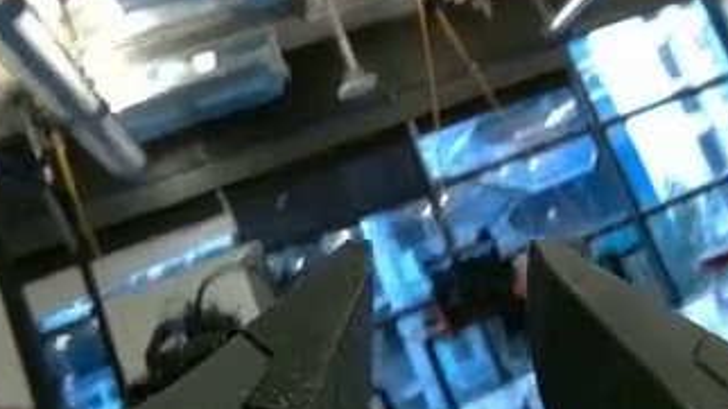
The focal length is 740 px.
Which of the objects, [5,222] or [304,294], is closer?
[304,294]

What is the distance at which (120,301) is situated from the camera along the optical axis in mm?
4230

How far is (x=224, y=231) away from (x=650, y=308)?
449.0 centimetres

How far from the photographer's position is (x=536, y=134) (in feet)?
14.91

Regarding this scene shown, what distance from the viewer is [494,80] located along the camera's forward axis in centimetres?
463.2

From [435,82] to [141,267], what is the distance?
2112mm

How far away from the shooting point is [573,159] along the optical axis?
4499 millimetres

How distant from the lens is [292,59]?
4.67m

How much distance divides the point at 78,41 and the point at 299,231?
65.18 inches

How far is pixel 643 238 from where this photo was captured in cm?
435.7

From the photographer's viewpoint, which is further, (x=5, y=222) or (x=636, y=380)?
(x=5, y=222)

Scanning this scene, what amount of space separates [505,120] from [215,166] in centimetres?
181.2

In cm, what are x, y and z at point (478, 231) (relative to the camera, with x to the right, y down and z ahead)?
(69.0, 15.9, 443.0)

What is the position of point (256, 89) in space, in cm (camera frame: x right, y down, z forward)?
(-63.1, -68.6, 437.0)

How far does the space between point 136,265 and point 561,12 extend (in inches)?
121.43

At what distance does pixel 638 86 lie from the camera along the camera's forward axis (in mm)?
4556

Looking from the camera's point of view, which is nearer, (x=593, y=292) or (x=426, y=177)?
(x=593, y=292)

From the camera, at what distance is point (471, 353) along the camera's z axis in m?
3.95

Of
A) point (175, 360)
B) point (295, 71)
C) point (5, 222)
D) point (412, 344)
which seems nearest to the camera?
point (175, 360)

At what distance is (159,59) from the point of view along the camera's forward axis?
399.5cm

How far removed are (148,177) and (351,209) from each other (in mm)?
1252

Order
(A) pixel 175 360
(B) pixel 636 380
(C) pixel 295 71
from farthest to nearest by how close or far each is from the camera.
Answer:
(C) pixel 295 71 → (A) pixel 175 360 → (B) pixel 636 380

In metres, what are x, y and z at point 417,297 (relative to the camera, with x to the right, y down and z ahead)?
(0.317, 0.538, 4.364)
